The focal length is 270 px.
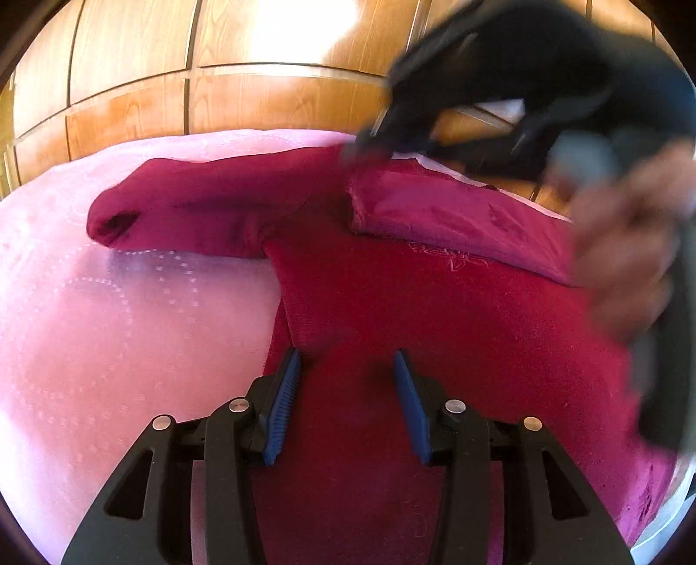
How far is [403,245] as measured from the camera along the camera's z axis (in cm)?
19.3

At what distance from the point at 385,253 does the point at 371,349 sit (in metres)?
0.08

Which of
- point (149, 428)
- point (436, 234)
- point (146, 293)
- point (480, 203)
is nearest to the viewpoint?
point (149, 428)

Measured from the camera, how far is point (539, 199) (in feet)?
1.72

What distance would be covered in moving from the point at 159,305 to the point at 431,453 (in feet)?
0.48

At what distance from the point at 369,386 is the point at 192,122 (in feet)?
1.77

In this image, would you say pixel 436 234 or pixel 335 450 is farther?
pixel 436 234

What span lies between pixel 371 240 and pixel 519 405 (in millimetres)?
145

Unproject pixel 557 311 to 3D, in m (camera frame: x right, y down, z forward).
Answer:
(0.170, 0.018, 0.169)

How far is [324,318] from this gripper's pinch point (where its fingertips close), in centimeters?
2.4

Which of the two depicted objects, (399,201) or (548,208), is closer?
(399,201)

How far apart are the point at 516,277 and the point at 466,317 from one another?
0.08 meters

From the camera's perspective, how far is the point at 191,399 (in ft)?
0.30

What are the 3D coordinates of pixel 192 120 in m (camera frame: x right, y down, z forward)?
(-0.297, -0.323, 0.367)

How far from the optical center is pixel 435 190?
0.747 feet

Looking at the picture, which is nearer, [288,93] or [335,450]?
[335,450]

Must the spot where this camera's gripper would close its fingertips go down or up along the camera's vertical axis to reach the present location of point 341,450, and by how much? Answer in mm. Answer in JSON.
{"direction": "down", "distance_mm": 29}

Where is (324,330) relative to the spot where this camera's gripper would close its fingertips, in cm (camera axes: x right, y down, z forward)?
(-1.2, -1.5, 0.1)

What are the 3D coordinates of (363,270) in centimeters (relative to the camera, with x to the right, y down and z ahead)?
(0.8, -1.2, 16.7)

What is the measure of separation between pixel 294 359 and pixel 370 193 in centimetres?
15.7

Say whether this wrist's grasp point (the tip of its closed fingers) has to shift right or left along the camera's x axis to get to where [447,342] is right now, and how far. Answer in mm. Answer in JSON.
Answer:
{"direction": "right", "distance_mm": 53}

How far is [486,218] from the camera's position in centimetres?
22.5

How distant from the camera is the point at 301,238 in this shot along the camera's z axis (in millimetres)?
180

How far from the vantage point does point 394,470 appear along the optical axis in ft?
0.29

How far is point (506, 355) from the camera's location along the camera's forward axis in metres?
0.13

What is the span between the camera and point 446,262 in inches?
7.37

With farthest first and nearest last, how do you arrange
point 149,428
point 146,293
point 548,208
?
1. point 548,208
2. point 146,293
3. point 149,428
